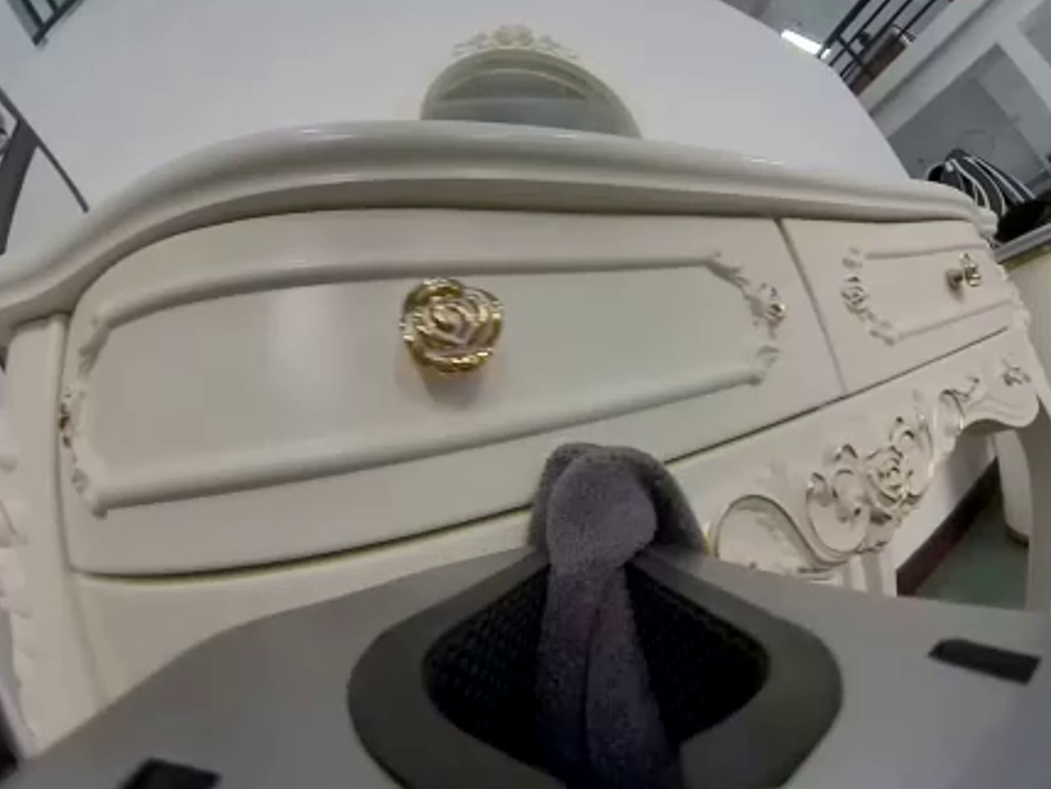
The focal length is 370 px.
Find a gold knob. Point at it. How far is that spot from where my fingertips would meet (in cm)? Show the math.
Where the fingertips would meet: pixel (606, 537), depth: about 11.0 cm
Gold knob: pixel (452, 324), depth: about 10.4 cm
Forward = object depth - fingertip depth = 10.4 - 11.0 = -0.6 cm
Right of the fingertips: about -4.5 cm
Down from the fingertips: about -6.6 cm
Total distance = sqrt(forward^2 + right^2 + down^2) = sqrt((-0.6)^2 + (-4.5)^2 + (-6.6)^2) = 8.0 cm
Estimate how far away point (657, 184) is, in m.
0.17
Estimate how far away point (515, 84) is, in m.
0.74
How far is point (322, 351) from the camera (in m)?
0.10
